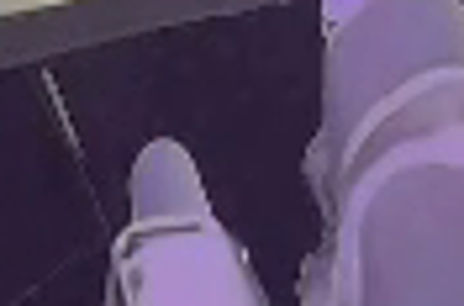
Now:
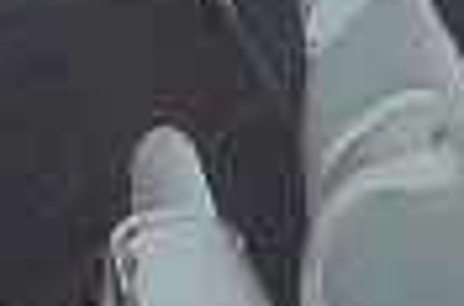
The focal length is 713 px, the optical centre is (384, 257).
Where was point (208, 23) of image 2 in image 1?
[39, 166]
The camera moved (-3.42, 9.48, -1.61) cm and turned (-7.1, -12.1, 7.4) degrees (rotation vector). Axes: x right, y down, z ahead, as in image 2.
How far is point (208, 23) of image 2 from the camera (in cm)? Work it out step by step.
Same point in image 1: (39, 166)
Lens distortion: too large to triangulate
Depth by eye: about 91.8 cm
